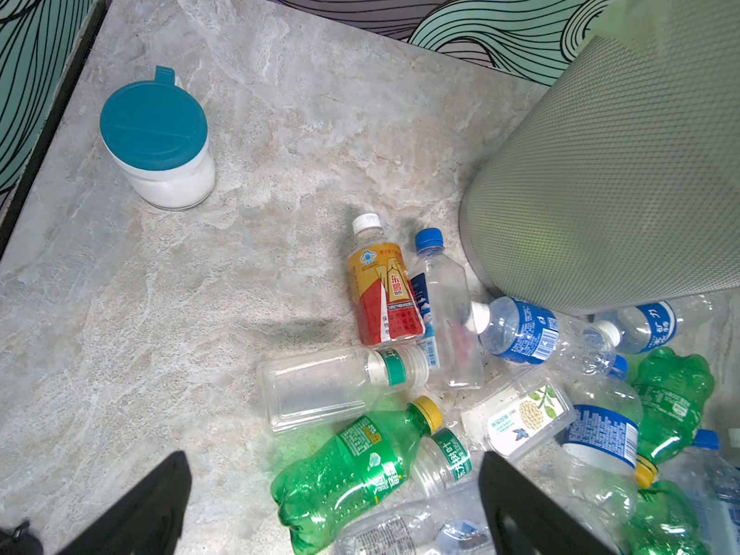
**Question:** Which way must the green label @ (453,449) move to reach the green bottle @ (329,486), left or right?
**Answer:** Left.

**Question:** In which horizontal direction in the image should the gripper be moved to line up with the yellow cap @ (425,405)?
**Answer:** Right.

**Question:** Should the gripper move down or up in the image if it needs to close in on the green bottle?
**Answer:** Down.

